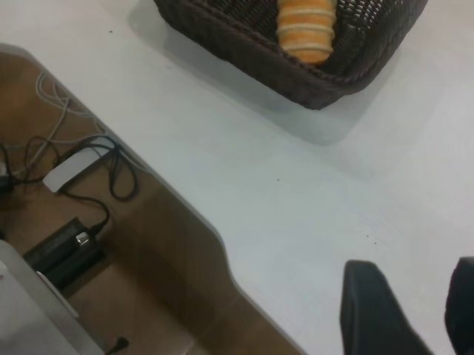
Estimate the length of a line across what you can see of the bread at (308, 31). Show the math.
Real size: about 5.9 cm
Endpoints: (277, 31), (333, 31)
Size in pixels = 333 - 277 = 56 px
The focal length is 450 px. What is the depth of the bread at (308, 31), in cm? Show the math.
Distance from the camera = focal length * real size / size in pixels = 450 * 5.9 / 56 = 47.4 cm
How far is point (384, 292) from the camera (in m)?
0.104
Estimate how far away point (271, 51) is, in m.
0.413
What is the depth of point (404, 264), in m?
0.436
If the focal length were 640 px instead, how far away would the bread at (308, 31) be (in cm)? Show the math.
Distance from the camera = focal length * real size / size in pixels = 640 * 5.9 / 56 = 67.4 cm
